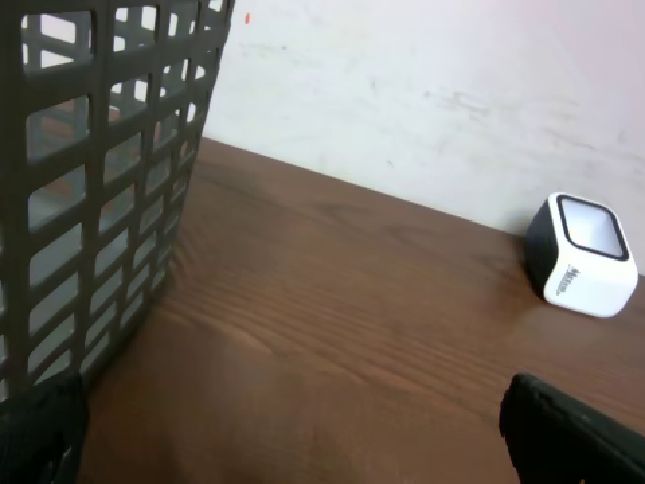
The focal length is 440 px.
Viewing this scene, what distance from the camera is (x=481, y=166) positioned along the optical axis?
0.585 metres

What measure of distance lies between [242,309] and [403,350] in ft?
0.450

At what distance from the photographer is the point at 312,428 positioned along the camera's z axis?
280mm

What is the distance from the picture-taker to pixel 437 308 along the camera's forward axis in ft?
1.402

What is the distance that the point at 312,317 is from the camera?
0.366m

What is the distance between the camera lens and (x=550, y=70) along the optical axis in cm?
52.1

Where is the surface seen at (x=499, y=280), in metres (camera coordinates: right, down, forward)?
(0.198, 0.043, 0.505)

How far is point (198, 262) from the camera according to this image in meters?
0.385

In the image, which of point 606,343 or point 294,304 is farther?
point 606,343

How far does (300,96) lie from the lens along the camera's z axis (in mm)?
574

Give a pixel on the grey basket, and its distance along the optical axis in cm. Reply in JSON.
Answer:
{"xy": [35, 230], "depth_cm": 12.5}

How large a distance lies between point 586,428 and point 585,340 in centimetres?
44.5

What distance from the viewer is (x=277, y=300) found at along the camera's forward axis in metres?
0.373

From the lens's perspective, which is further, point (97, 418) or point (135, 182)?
point (97, 418)

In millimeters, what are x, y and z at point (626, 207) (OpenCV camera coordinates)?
(390, -44, 584)

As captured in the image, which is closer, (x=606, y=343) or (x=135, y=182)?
(x=135, y=182)

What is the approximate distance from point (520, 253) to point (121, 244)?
0.514 meters

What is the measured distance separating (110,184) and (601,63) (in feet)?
1.828
